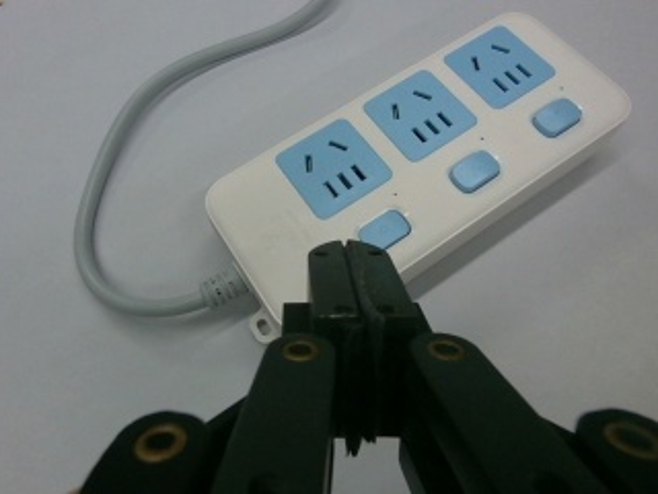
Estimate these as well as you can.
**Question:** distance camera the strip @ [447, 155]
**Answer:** Looks like 17.3 centimeters.

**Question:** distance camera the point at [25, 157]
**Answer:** Looks like 21.4 centimeters.

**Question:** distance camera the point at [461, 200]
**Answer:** Looks like 16.7 centimeters.

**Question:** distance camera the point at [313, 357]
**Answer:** Looks like 7.2 centimeters.

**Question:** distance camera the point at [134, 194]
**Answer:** Looks like 20.5 centimeters.

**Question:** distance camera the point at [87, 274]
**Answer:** Looks like 18.1 centimeters.

